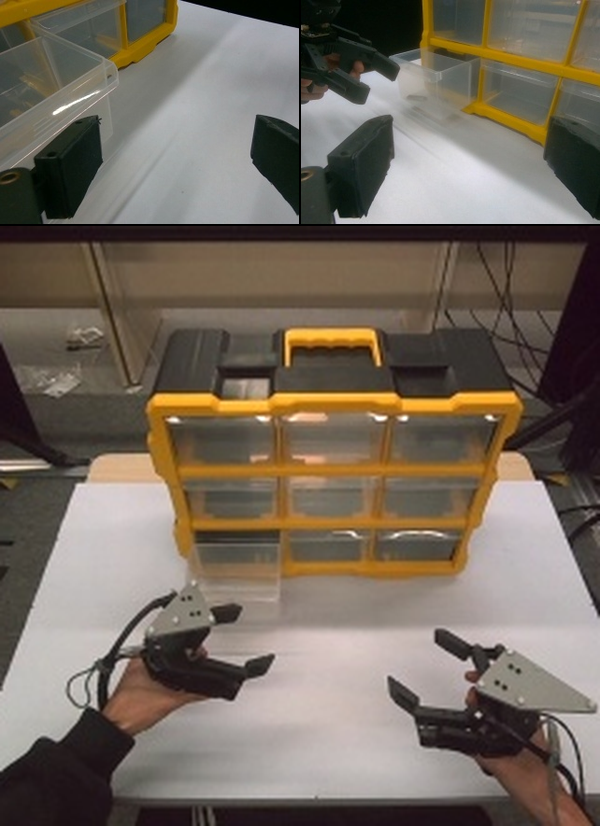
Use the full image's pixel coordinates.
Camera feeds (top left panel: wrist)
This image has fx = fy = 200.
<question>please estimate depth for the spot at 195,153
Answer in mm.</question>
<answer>Approximately 208 millimetres.</answer>
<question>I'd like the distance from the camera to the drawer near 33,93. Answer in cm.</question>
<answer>Close to 20.7 centimetres.</answer>
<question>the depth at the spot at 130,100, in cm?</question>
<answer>Somewhere near 26.2 centimetres.</answer>
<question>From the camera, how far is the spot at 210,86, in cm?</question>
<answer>Close to 28.2 centimetres.</answer>
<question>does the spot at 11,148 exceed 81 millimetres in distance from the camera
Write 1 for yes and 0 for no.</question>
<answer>1</answer>
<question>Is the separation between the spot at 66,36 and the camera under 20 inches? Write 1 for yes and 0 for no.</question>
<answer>1</answer>
